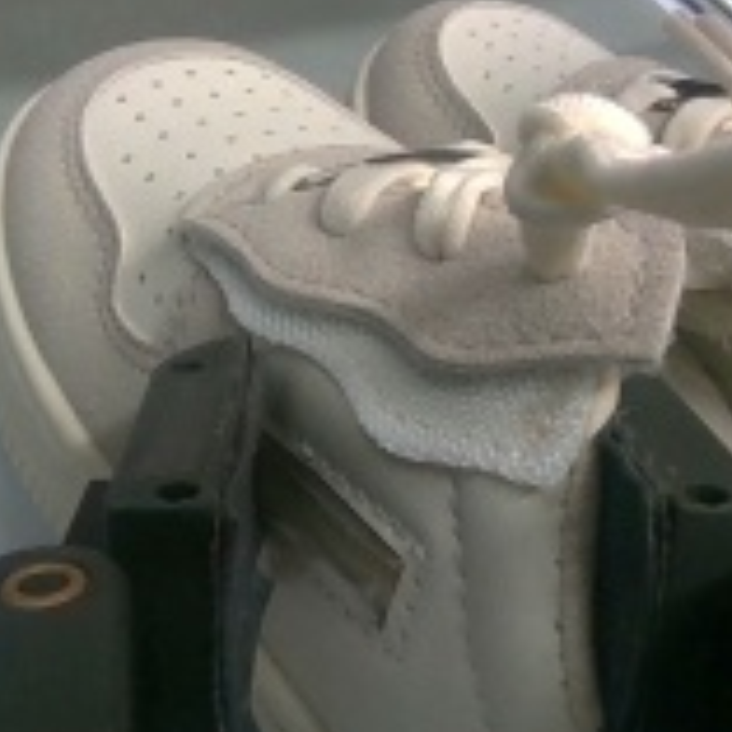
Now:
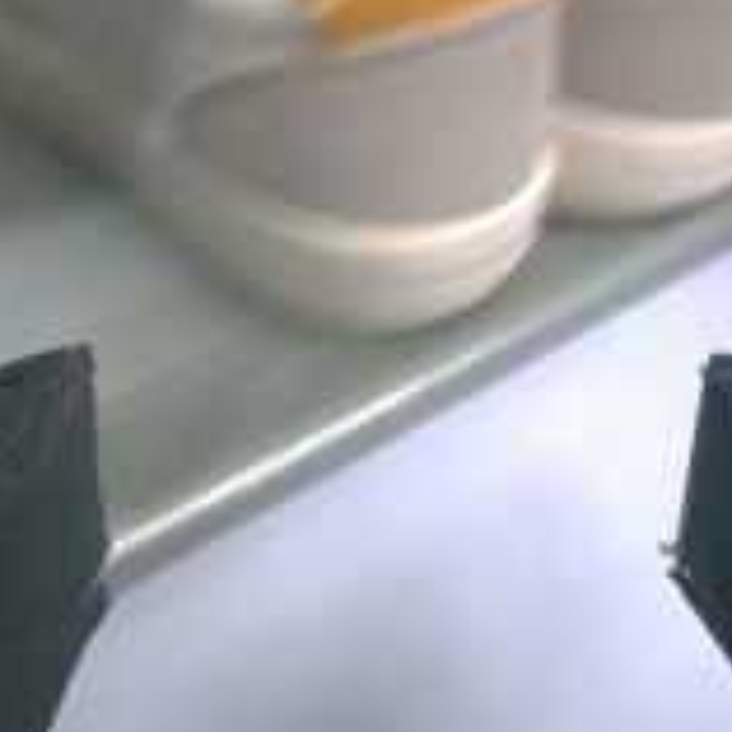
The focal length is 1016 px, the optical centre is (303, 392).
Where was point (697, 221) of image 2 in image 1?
hidden
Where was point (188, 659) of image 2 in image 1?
out of view
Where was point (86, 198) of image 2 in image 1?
out of view
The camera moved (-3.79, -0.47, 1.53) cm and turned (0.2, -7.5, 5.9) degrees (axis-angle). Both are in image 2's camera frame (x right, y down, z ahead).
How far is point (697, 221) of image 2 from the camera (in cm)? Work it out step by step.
Same point in image 1: hidden, so can't triangulate
Depth by eye ~ 20.4 cm
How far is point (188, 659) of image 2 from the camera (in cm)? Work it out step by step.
Same point in image 1: out of view, so can't triangulate
Depth by eye ~ 14.0 cm
